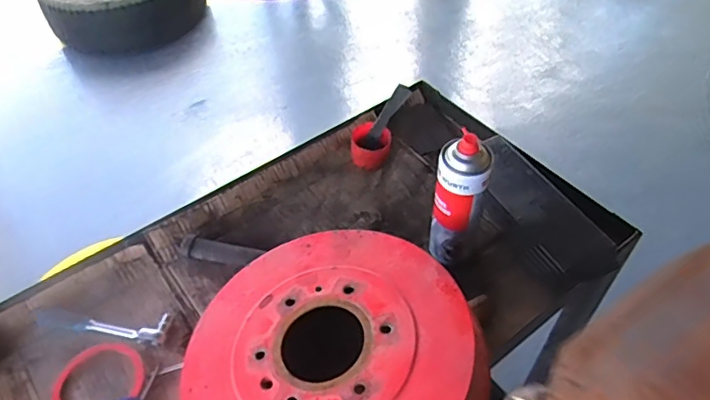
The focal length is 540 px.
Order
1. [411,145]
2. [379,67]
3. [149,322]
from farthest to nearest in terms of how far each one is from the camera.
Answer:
1. [379,67]
2. [411,145]
3. [149,322]

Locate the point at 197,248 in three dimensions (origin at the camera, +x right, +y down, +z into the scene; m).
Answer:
(-0.226, 0.069, 0.773)

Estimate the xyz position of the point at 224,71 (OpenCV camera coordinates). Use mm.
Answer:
(-603, -595, 2479)

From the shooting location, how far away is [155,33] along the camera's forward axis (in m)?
2.44

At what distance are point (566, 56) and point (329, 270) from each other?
209.6 cm

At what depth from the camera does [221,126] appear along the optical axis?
7.256 ft

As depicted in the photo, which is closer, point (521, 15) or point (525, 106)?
point (525, 106)

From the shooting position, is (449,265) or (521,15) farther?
(521,15)

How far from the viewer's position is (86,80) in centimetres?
238.8

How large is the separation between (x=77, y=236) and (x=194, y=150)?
0.52m

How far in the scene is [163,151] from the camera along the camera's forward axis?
2.11 metres

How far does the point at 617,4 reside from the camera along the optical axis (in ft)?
8.04

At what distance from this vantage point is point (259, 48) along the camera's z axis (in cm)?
249.2

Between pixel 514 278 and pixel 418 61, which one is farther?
pixel 418 61

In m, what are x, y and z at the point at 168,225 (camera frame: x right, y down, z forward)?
(-0.278, 0.038, 0.803)

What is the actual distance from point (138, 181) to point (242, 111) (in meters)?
0.53

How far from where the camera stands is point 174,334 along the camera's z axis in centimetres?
71.2

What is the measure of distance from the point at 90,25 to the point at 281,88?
86.3 cm

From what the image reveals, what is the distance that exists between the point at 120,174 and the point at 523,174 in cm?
169.5

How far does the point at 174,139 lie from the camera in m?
2.14

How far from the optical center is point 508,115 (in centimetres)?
214.6

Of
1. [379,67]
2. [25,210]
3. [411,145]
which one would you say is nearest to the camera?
[411,145]

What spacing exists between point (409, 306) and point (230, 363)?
204mm
